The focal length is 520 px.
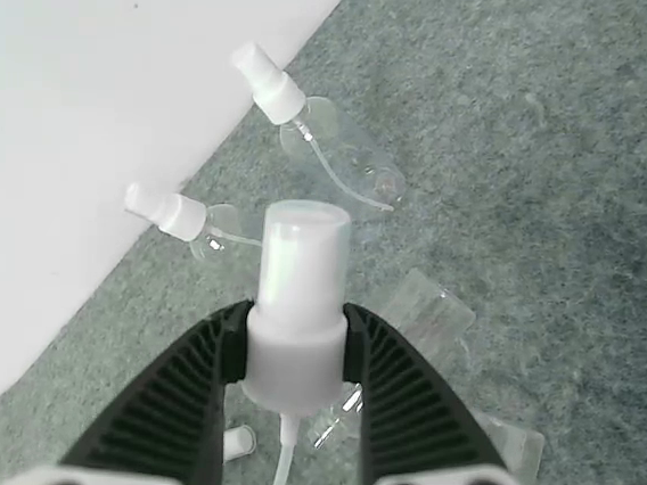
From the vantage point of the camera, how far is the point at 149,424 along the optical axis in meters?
0.090

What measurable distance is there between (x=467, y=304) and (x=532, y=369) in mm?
44

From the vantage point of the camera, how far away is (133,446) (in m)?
0.085

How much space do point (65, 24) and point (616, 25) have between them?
13.08 inches

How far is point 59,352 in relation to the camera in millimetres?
503

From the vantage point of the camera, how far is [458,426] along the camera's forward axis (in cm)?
9.1

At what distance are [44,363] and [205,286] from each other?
0.224 metres

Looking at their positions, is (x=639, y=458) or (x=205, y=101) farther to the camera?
(x=205, y=101)

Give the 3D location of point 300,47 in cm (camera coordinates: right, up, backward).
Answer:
(-2.0, 16.3, -42.7)

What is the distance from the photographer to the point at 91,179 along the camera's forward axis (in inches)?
16.14

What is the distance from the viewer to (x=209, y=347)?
0.113 m

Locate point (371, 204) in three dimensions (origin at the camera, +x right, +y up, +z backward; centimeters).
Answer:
(2.9, 2.3, -30.4)

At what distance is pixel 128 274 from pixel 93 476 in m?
0.425

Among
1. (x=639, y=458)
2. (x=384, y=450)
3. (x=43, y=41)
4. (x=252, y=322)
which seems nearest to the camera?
(x=384, y=450)

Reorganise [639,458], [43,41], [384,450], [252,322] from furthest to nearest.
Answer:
[43,41] > [639,458] > [252,322] > [384,450]

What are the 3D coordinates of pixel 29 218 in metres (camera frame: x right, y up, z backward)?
(-0.235, 0.020, -0.407)

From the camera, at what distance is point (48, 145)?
0.380 meters

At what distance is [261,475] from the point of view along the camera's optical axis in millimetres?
324

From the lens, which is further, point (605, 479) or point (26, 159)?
point (26, 159)

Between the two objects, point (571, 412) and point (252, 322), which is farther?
point (571, 412)

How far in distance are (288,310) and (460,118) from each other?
0.223 meters

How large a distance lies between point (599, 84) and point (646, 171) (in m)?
0.056

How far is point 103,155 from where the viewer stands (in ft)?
1.319
